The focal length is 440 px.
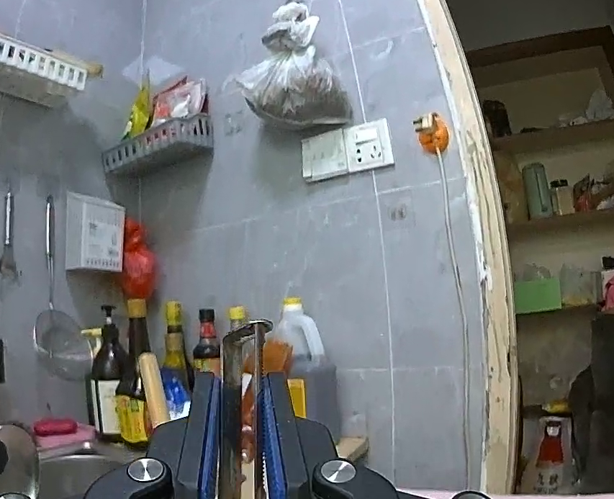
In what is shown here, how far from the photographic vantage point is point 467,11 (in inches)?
72.42

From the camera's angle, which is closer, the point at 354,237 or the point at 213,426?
the point at 213,426

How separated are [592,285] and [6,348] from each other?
199.3 centimetres

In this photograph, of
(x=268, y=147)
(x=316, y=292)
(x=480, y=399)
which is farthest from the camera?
(x=268, y=147)

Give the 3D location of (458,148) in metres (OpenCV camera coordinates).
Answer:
(0.259, -0.168, 0.703)

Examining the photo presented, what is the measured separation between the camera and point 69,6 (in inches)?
34.61

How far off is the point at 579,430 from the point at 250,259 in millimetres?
1365

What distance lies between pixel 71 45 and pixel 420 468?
3.831 ft

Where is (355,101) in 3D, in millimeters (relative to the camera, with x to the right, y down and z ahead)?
(97, -272, 789)

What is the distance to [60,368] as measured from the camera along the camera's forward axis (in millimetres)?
736

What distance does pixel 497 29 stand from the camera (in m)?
1.79

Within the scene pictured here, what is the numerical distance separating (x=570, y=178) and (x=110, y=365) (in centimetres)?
194.8

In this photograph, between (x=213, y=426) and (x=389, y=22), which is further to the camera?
(x=389, y=22)

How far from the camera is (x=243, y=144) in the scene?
35.17 inches

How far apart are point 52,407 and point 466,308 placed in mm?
778

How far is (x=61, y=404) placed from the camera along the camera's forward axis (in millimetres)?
740

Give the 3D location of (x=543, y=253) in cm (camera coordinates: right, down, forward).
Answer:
(106.9, 0.7, 178.5)

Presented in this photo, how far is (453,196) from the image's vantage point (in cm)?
70.1

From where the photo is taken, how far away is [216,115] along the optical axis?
93.6 cm

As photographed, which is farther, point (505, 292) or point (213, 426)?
point (505, 292)

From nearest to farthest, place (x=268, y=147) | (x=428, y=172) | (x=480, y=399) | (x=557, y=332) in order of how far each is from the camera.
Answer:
1. (x=480, y=399)
2. (x=428, y=172)
3. (x=268, y=147)
4. (x=557, y=332)

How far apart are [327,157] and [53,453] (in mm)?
721

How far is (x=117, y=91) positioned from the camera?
1.00m
